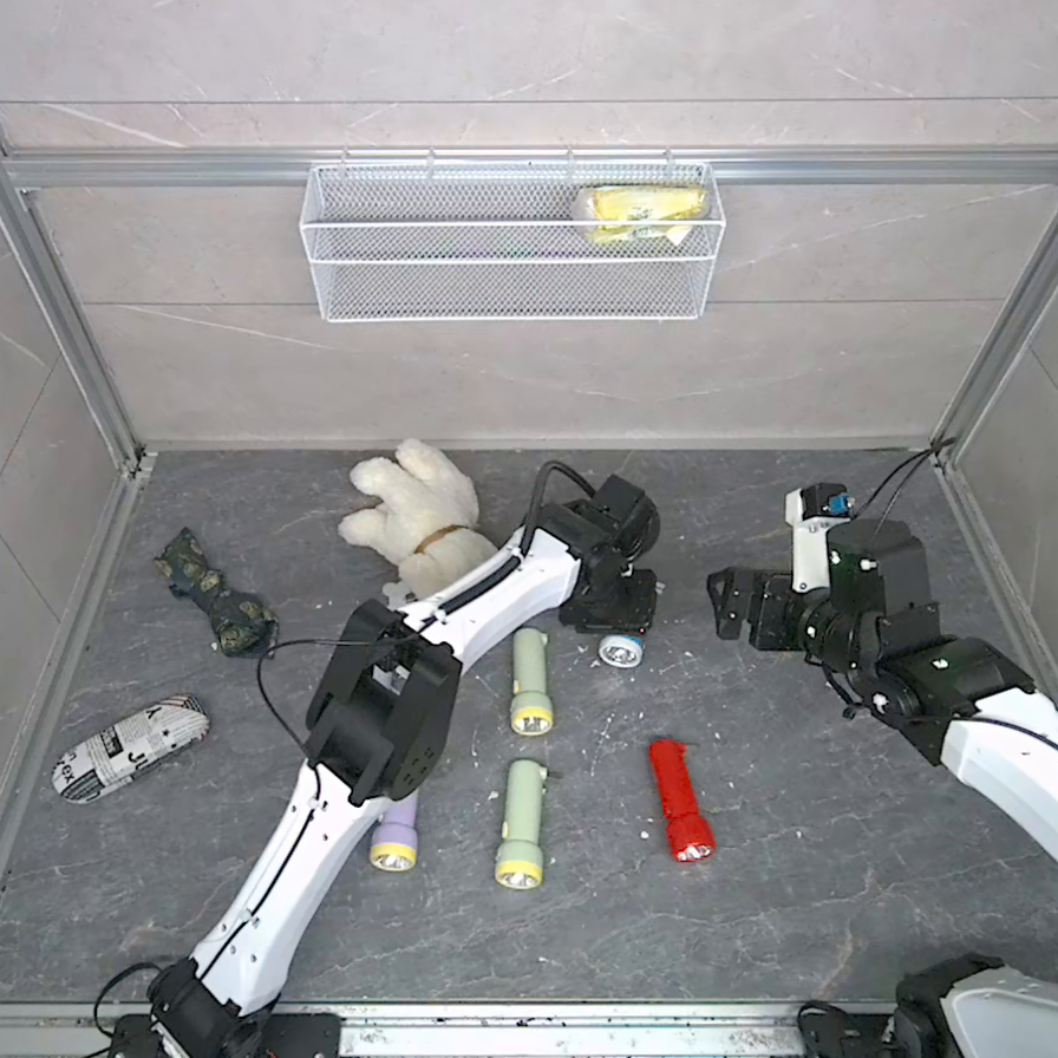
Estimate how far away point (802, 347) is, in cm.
114.5
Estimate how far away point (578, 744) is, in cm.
94.8
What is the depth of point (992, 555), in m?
1.17
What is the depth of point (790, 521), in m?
0.76
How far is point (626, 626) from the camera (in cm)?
90.9
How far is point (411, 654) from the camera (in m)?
0.65
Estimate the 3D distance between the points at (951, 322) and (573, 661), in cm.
66.0
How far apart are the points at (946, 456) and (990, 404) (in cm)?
10.8
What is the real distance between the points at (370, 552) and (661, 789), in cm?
45.3
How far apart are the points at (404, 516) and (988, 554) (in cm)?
80.0
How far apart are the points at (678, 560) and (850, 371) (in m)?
0.36
